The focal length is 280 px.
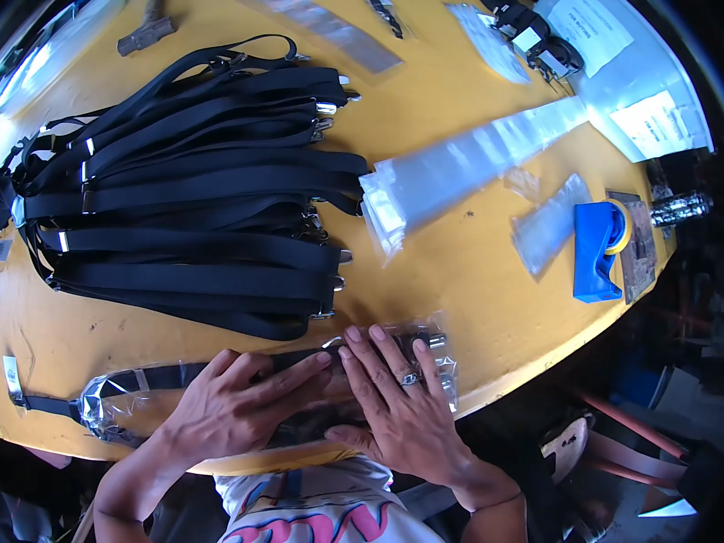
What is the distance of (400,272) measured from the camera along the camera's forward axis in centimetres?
29.3

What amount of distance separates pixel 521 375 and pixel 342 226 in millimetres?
350

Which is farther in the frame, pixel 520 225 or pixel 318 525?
pixel 520 225

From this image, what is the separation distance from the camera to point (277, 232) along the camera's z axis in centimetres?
25.2

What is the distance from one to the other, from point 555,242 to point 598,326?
27.3cm

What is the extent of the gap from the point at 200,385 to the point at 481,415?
48.89 inches

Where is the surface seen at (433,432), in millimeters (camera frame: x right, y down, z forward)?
(73, 155, 234)

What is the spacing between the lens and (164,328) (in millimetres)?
232

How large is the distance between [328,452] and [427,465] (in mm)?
132

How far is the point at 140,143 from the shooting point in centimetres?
20.7

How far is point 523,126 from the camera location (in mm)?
360

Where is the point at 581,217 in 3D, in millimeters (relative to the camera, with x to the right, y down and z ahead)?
(379, -97, 361)

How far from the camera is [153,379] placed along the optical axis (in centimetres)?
21.5

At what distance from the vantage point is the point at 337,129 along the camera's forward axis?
0.293 m

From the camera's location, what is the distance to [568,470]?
0.714 metres

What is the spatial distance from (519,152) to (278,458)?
54.2 centimetres

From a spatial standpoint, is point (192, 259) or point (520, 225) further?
point (520, 225)

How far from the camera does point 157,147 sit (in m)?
0.211

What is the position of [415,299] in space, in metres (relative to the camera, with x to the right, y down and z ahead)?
(0.057, 0.029, 0.293)

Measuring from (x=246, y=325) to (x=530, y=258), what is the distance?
14.18 inches
